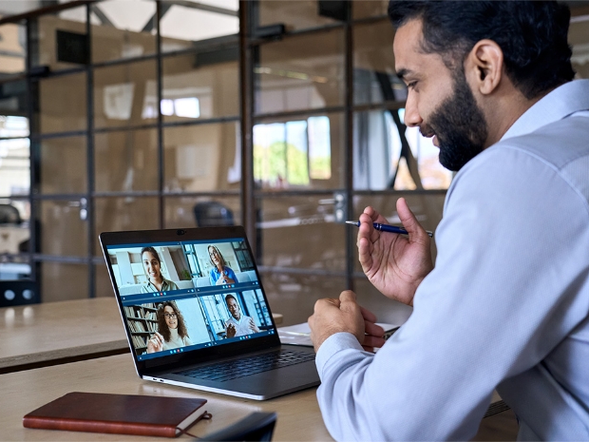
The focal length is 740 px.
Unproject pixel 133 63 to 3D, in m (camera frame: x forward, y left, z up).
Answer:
(5.79, 1.26, 1.24)

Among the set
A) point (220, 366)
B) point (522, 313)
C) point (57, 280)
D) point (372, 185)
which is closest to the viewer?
point (522, 313)

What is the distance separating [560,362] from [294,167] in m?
3.89

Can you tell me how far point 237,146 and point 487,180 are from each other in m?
4.29

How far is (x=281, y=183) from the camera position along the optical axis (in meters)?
4.86

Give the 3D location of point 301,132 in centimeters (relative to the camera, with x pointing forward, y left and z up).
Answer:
(472, -5, 57)

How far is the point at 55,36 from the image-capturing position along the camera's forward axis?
643 cm

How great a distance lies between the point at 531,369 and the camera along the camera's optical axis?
964mm

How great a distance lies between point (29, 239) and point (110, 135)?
1.44 meters

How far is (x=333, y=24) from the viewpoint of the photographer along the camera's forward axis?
14.7 feet

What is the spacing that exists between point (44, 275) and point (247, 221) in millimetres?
2569

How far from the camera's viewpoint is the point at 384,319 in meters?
4.34

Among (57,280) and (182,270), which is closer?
(182,270)

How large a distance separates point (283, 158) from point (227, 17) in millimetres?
1105

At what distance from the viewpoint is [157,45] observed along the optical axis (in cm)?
558

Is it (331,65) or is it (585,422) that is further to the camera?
(331,65)

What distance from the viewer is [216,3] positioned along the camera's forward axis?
5.18m

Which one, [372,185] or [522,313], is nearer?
[522,313]

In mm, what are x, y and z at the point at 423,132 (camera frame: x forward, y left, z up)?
(1253, -219, 150)

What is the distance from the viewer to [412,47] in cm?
114

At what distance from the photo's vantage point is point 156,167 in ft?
18.6

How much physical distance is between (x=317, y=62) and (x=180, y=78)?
131 centimetres

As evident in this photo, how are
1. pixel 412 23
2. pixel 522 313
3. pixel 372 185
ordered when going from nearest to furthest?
pixel 522 313 → pixel 412 23 → pixel 372 185
